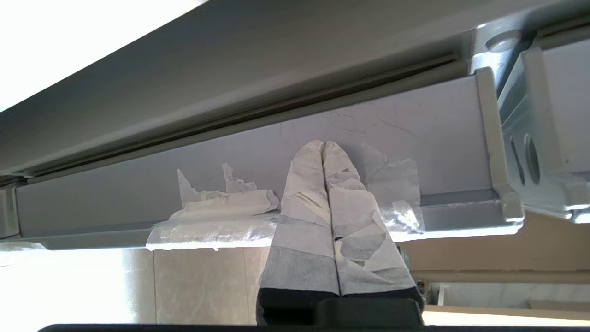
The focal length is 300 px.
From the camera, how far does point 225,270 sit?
5.187 feet

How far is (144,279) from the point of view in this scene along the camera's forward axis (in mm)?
1195

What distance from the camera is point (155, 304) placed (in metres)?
1.21

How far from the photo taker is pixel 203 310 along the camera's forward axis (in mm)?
1401

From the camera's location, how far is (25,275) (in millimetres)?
886

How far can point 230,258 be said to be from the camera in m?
1.63

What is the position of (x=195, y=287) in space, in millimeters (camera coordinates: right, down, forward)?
(-465, 554, 1394)

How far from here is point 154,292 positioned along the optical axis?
1214 mm

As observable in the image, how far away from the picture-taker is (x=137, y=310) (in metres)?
1.14

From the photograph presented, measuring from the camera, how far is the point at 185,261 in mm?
1378
